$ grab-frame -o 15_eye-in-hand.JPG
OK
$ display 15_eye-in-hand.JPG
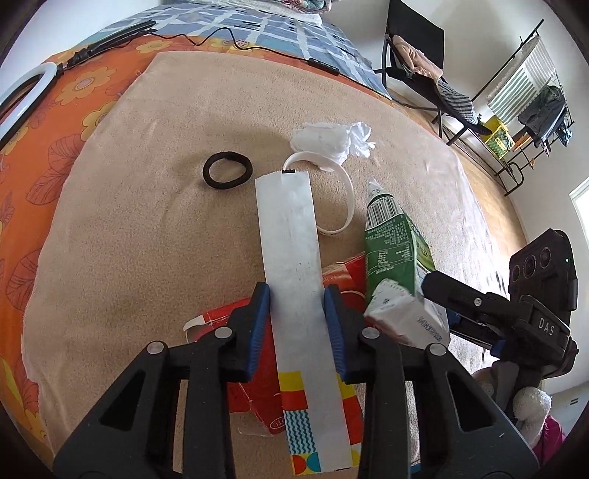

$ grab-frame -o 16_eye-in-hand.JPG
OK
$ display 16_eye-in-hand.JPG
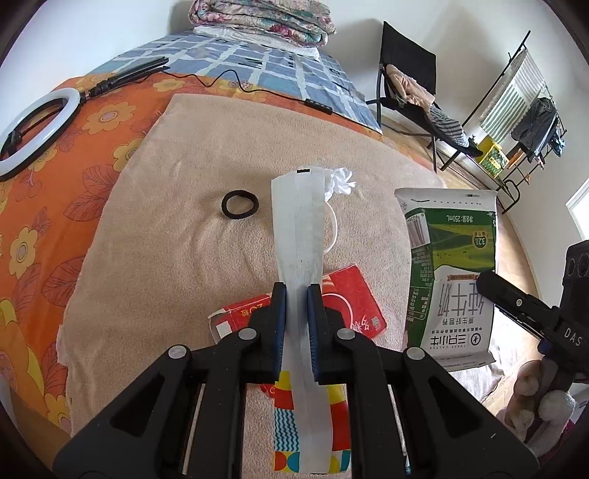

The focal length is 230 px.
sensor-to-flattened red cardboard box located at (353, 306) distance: 193 millimetres
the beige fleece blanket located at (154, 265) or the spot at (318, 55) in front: the beige fleece blanket located at (154, 265)
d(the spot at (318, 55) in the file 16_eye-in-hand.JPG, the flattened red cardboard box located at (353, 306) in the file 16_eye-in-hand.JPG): 1228 millimetres
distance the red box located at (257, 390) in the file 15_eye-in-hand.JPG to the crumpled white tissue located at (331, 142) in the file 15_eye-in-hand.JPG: 180 millimetres
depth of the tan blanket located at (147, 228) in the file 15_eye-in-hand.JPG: 127 millimetres
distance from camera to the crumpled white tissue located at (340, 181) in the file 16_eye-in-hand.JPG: 235 millimetres
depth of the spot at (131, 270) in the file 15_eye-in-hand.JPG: 113 millimetres
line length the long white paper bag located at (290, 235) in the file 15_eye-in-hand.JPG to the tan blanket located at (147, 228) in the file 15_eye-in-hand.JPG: 95 millimetres
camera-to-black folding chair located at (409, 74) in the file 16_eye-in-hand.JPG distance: 1079 millimetres
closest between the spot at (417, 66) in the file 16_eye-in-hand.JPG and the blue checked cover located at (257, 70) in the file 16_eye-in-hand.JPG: the blue checked cover located at (257, 70) in the file 16_eye-in-hand.JPG
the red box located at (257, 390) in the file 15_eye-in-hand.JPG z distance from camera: 95 millimetres
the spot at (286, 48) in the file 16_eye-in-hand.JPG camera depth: 854 millimetres
